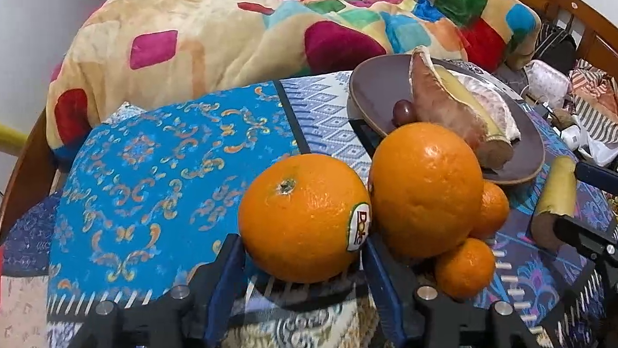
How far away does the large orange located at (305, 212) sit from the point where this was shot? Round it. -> 10 centimetres
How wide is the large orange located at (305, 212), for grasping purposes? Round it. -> 6 centimetres
